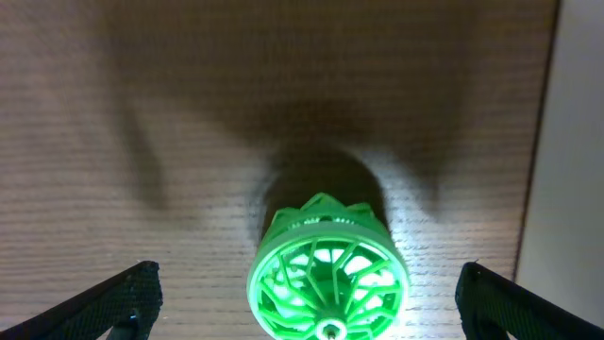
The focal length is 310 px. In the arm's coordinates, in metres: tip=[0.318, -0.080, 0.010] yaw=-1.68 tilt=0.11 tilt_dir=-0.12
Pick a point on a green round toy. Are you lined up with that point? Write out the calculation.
Green round toy: at (327, 279)
Going straight down, the gripper lands at: (301, 279)
Offset right in the picture ≈ 0.009 m
Offset up in the picture ≈ 0.005 m
Picture right, in the arm's axes = (cos(yaw), sin(yaw)) = (cos(-1.68), sin(-1.68)) = (-0.109, -0.994)
Picture up, in the arm's axes = (-sin(yaw), cos(yaw)) = (0.994, -0.109)
Move = offset right · picture right + offset up · picture up = 0.009 · (-0.109, -0.994) + 0.005 · (0.994, -0.109) = (0.004, -0.009) m
Goal = tip + move = (0.318, -0.080) + (0.004, -0.009) = (0.322, -0.089) m
Distance to move = √(0.004² + (-0.009)²) = 0.010 m
Lined up (within 0.02 m)? 0.010 < 0.02, so yes
